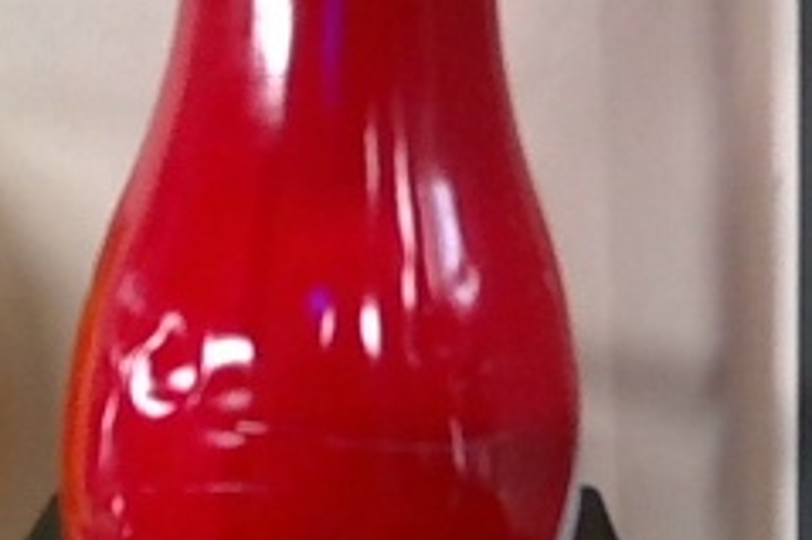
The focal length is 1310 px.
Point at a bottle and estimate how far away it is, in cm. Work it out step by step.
Pixel: (321, 439)
Edges: (107, 239), (548, 239)
Size in pixels = 548 - 107 = 441 px
Physical size: about 4.0 cm
Distance from the camera = focal length * physical size / size in pixels = 1310 * 4.0 / 441 = 11.9 cm
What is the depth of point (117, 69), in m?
0.191
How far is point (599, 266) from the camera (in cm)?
18.1
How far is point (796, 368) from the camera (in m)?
0.179
